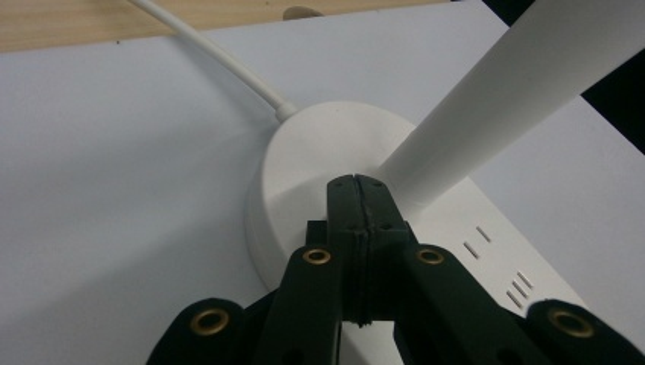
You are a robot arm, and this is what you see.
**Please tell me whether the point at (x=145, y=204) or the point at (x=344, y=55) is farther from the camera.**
the point at (x=344, y=55)

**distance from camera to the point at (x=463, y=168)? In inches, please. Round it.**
~4 inches

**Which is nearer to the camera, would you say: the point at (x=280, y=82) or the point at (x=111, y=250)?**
the point at (x=111, y=250)

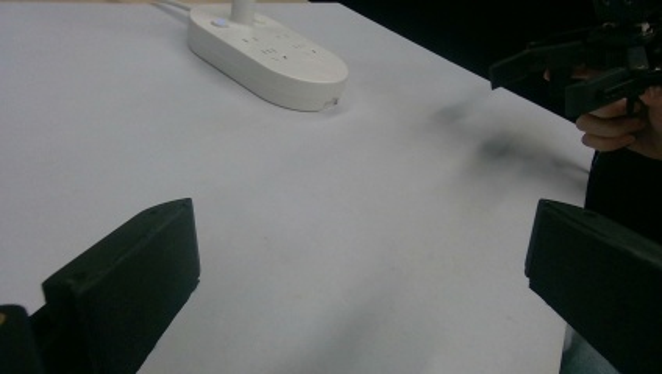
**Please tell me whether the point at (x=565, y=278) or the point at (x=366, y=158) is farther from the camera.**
the point at (x=366, y=158)

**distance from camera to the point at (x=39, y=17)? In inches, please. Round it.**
~12 inches

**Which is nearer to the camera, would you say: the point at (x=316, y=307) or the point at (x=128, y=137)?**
the point at (x=316, y=307)

